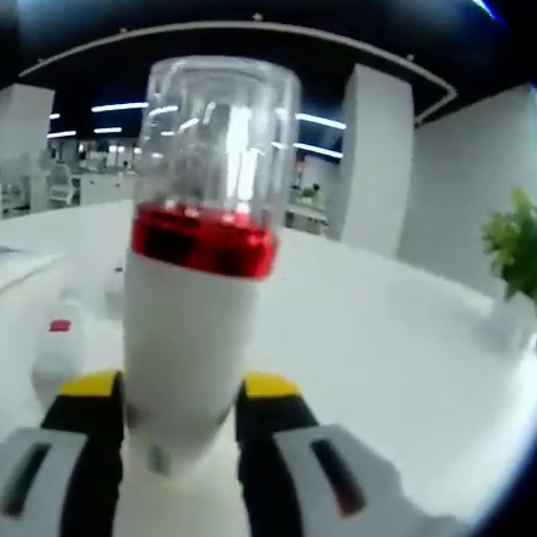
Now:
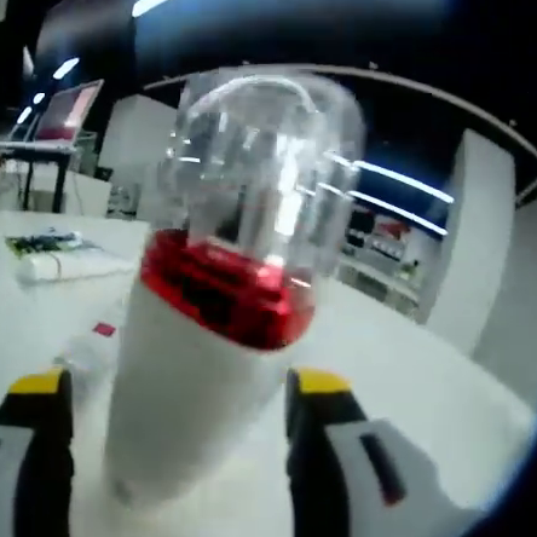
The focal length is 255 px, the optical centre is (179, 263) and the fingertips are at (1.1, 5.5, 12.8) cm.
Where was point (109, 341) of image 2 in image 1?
[71, 335]
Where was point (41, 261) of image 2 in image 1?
out of view
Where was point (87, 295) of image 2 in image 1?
[19, 302]
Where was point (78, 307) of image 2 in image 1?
[19, 316]
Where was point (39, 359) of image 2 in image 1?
[10, 382]
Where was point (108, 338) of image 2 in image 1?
[68, 332]
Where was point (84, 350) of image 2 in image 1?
[49, 355]
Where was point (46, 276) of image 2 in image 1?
out of view
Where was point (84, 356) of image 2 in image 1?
[53, 360]
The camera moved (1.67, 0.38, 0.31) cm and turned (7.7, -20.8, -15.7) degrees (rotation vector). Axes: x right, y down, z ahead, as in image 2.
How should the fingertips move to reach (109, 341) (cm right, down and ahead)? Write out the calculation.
In image 1: (71, 335)
Lens distortion: too large to triangulate
Depth ≈ 16.5 cm
Right of the camera ≈ -4.8 cm
Down from the camera ≈ 5.4 cm
From the fingertips = (right, down, depth) − fingertips = (-4.8, 5.4, 16.5) − (1.1, 5.5, 12.8) = (-5.9, -0.1, 3.7) cm
Would closing now pinch that exact spot? no
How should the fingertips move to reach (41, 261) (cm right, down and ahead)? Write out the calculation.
In image 1: out of view, so can't triangulate
Depth ≈ 25.9 cm
Right of the camera ≈ -15.7 cm
Down from the camera ≈ -0.2 cm
From the fingertips = (right, down, depth) − fingertips = (-15.7, -0.2, 25.9) − (1.1, 5.5, 12.8) = (-16.8, -5.7, 13.1) cm
Would closing now pinch that exact spot? no
